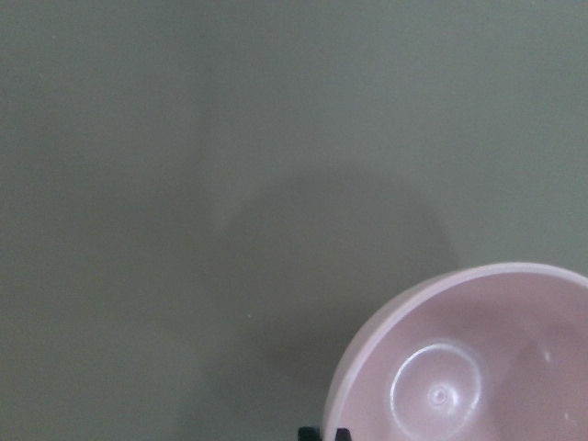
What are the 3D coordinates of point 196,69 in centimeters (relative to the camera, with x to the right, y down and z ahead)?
(-4.1, -6.4, 17.8)

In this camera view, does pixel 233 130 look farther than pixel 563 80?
No

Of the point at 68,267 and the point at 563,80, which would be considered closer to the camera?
the point at 68,267

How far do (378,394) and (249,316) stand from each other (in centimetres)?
6.7

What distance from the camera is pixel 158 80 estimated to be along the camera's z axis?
0.18 meters

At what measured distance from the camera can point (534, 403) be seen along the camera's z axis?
18.9 cm

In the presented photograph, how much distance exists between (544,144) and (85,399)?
0.24m

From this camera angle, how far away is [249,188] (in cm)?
18.4

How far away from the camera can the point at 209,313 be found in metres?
0.18

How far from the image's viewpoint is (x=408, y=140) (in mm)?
195

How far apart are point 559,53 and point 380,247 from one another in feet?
0.43

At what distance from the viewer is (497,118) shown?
0.665ft

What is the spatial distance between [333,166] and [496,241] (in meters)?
0.09

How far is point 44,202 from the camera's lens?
170 millimetres

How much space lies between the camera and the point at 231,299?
18.5 centimetres

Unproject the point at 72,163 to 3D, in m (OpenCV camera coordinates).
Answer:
(-0.089, -0.024, 0.171)

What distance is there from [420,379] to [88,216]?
0.16 m

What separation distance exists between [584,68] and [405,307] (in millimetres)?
152

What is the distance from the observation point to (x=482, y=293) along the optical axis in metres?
0.18

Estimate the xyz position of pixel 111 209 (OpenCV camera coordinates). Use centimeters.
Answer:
(-7.5, -0.5, 17.5)
